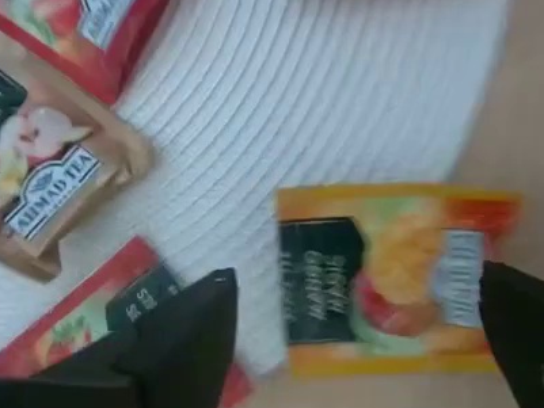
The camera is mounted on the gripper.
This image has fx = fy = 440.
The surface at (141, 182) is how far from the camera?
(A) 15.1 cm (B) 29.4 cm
(A)

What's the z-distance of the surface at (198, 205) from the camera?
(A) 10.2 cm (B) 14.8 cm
(B)

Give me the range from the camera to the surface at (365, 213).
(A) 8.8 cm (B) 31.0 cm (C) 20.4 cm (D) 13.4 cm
(D)

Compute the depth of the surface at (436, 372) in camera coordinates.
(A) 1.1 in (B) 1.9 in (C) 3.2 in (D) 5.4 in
(D)

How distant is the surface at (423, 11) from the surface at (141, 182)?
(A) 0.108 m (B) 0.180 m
(A)

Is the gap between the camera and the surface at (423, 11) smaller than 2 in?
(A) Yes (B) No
(B)

